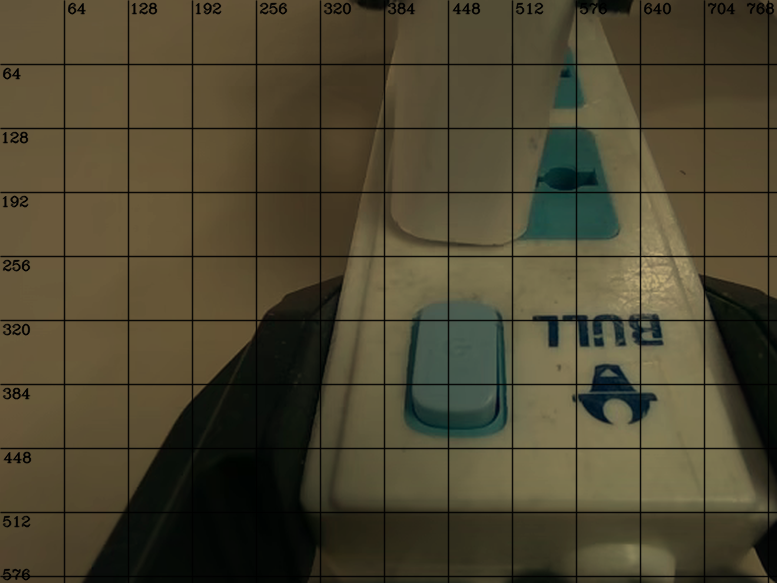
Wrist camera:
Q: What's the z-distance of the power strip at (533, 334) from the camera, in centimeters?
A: The z-distance from the camera to the power strip at (533, 334) is 8.2cm.
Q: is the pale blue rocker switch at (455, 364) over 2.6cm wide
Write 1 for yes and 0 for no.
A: 0
